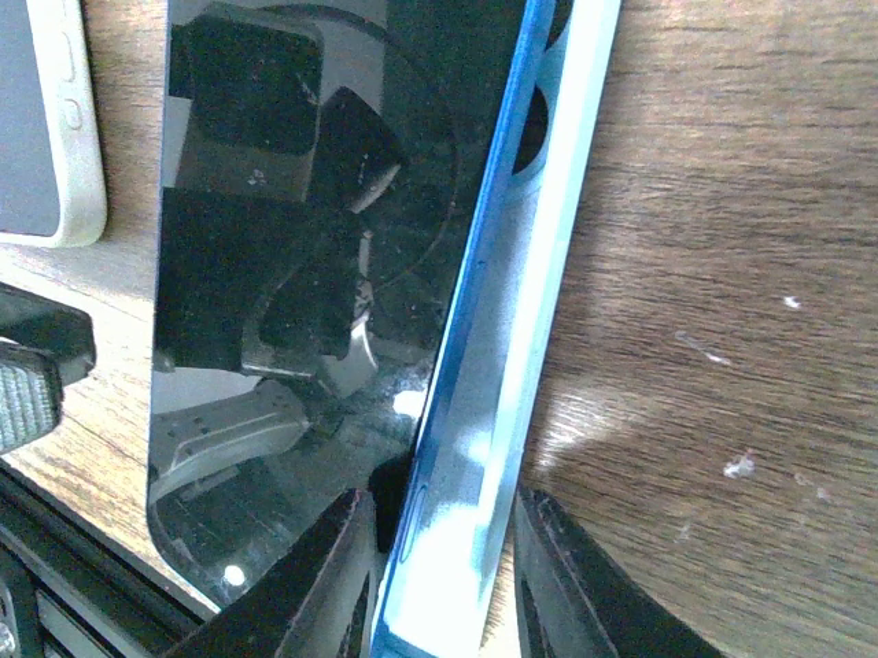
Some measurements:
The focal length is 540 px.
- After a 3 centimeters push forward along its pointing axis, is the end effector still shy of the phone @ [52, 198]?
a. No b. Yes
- b. Yes
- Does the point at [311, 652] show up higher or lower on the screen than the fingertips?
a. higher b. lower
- b. lower
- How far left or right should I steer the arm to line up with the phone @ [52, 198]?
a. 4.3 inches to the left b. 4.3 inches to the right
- a. 4.3 inches to the left
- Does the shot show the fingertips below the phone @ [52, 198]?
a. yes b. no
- a. yes
